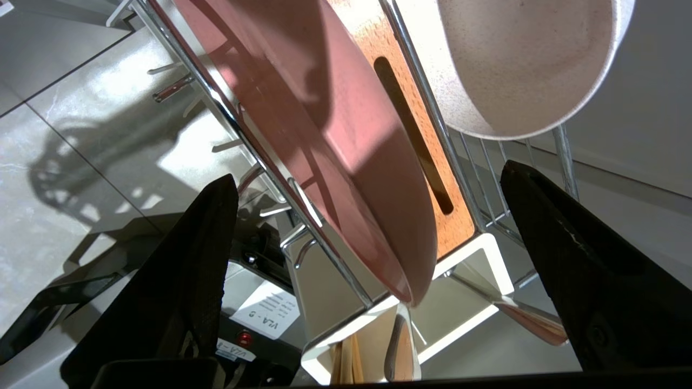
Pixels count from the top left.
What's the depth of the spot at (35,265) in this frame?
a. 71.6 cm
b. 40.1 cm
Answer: a
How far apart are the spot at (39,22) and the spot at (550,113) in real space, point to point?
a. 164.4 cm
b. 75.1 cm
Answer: b
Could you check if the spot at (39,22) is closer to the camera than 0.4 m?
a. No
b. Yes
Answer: a
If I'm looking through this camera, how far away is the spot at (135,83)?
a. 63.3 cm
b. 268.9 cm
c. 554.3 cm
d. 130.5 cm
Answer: a
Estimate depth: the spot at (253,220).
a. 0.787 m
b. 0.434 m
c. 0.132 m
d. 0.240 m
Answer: a
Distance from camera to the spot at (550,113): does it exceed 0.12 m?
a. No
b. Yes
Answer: b
